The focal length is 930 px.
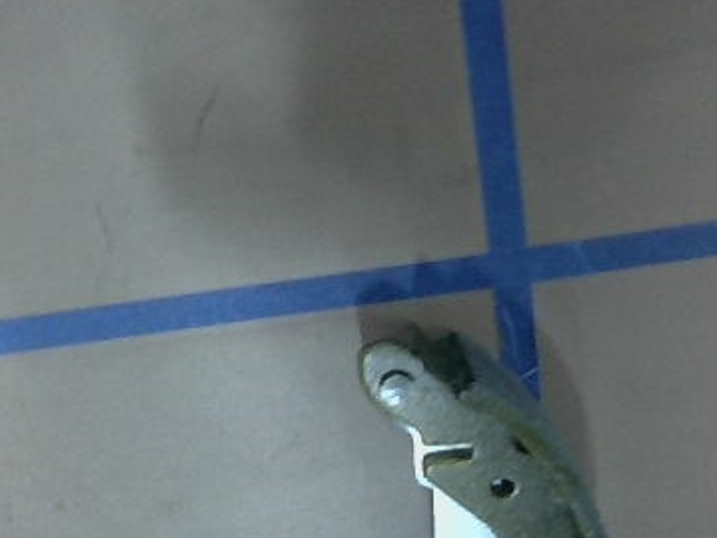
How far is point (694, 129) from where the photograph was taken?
231 mm

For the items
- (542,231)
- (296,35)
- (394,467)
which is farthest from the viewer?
(394,467)

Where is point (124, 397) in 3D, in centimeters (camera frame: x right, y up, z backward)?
(-6.2, -3.4, -24.4)

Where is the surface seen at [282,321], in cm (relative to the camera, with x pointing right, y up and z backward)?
(-2.0, -1.4, -24.0)

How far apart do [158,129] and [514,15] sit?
0.087 meters

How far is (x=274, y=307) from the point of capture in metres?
0.239

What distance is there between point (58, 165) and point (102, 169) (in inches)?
0.41

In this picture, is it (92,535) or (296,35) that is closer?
(296,35)

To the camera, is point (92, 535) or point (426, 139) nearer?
point (426, 139)

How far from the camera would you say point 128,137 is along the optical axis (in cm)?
22.0

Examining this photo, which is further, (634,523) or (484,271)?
(634,523)

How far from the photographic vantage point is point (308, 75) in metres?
0.219

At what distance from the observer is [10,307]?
0.233 m

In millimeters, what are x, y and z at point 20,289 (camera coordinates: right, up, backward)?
(-86, -5, -231)

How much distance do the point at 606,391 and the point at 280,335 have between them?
0.296 ft

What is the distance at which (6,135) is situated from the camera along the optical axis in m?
0.218

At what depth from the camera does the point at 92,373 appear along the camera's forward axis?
0.241 meters

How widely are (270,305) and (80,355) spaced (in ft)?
0.170

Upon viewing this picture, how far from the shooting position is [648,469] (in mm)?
265

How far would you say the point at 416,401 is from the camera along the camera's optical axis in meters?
0.229

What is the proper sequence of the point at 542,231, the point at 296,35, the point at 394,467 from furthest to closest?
1. the point at 394,467
2. the point at 542,231
3. the point at 296,35

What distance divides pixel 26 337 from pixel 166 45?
84 mm

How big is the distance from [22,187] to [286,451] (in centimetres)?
9.9
